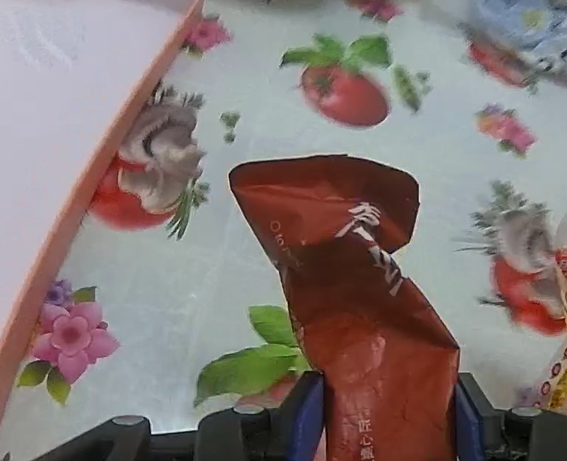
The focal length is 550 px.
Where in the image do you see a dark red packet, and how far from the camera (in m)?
[368,326], 0.144 m

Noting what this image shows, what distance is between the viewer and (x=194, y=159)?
0.324m

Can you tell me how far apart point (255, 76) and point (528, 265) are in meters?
0.228

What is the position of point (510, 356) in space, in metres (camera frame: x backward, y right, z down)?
(-0.294, 0.130, 0.073)

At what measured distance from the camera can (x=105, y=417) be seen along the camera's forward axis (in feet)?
0.735

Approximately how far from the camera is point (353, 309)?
0.478 ft

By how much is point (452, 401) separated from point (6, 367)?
179 mm

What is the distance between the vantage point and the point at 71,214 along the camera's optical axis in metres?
0.256

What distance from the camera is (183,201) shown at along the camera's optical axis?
1.002ft

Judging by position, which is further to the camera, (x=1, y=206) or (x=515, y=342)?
(x=515, y=342)

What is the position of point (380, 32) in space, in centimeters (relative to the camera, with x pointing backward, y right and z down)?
(-45.6, 7.9, -17.4)

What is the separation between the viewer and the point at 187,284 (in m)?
0.276

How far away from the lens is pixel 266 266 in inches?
11.56

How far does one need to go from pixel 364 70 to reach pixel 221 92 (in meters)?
0.123

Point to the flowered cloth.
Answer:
(258, 149)

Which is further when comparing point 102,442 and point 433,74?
point 433,74

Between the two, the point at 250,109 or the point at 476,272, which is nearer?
the point at 476,272

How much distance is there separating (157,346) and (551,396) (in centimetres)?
17.7

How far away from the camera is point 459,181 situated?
0.371m
